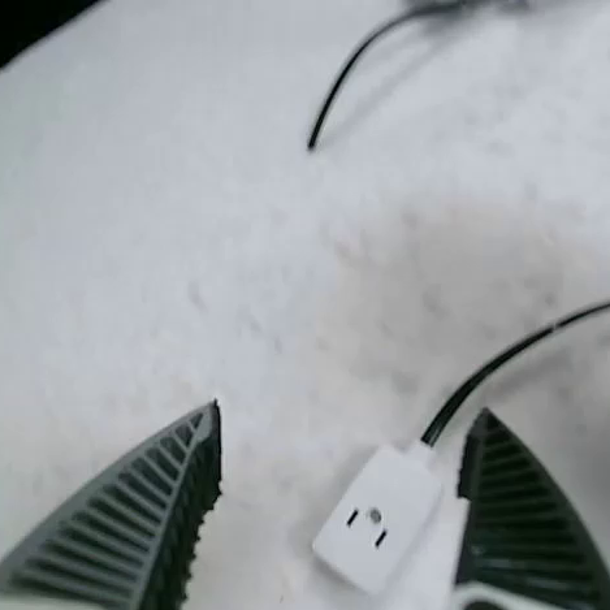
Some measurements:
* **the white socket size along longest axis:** 5.4cm
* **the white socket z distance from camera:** 20.4cm
